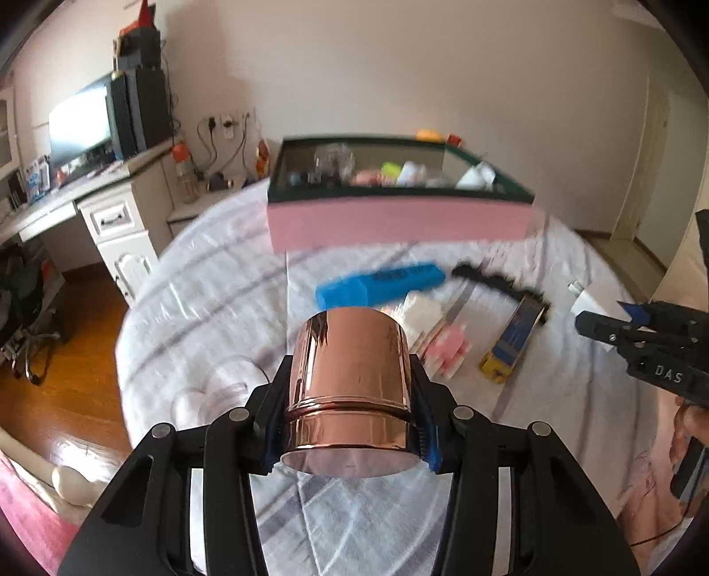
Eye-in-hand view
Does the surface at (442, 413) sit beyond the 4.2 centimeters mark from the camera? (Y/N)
Y.
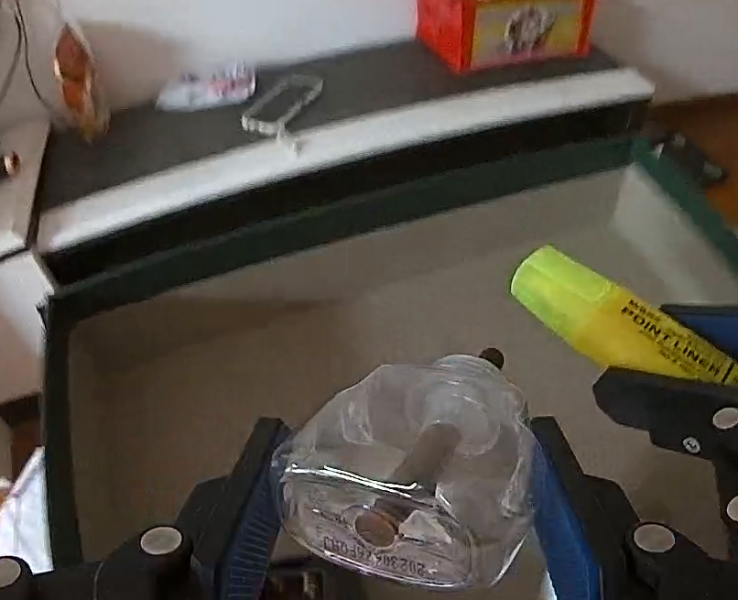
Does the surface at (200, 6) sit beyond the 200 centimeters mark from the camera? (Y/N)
N.
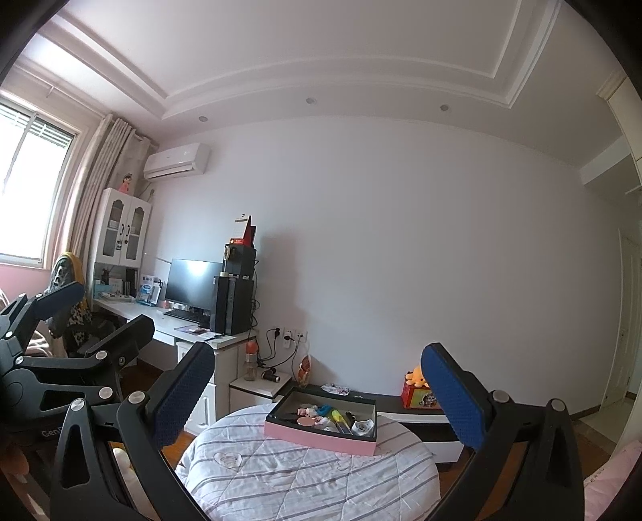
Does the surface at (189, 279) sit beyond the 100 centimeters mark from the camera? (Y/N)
Y.
